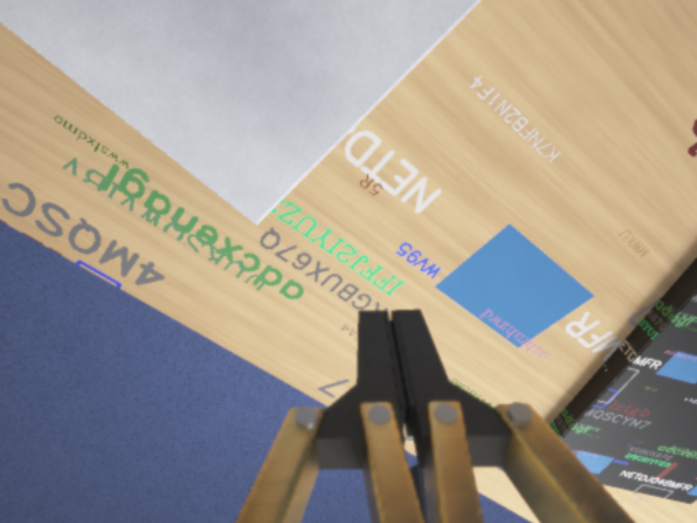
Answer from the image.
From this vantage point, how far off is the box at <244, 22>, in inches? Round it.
5 inches
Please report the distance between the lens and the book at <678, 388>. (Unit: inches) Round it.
13 inches
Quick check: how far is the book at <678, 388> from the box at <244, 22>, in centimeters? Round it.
36 centimeters
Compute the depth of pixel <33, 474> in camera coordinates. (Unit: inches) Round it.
74 inches
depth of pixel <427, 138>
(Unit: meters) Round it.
0.24 meters
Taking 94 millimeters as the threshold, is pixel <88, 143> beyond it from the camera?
yep
